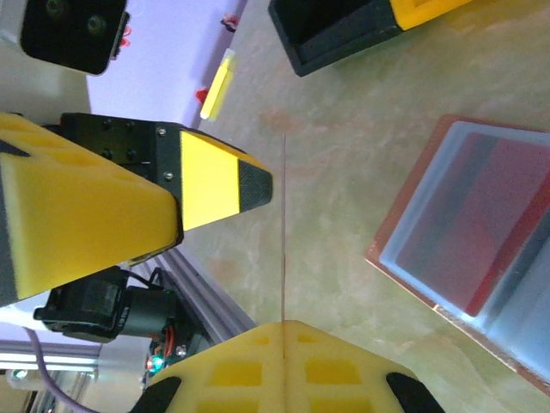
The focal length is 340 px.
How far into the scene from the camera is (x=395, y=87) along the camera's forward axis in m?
0.256

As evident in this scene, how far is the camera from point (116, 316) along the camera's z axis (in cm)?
39.3

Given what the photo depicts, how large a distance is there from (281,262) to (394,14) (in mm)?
211

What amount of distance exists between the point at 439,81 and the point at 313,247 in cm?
15.2

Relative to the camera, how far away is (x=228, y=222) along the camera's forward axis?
1.372 ft

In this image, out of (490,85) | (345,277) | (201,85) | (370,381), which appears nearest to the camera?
(370,381)

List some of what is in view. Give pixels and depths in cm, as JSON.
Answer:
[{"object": "card holder", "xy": [404, 224], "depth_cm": 20.2}]

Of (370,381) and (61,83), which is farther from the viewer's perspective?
(61,83)

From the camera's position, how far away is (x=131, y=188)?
0.085 meters

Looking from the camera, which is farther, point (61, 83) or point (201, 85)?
point (201, 85)

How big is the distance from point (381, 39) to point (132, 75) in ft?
1.900

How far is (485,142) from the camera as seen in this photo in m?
0.176

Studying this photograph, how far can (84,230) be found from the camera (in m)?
0.080

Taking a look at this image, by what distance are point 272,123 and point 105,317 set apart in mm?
296

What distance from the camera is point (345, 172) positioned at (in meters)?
0.272

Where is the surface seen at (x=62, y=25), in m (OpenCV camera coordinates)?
(-0.087, -0.074, 0.134)

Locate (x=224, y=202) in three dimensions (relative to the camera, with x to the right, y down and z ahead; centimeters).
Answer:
(-2.9, -0.2, 18.2)

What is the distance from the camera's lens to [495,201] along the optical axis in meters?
0.162
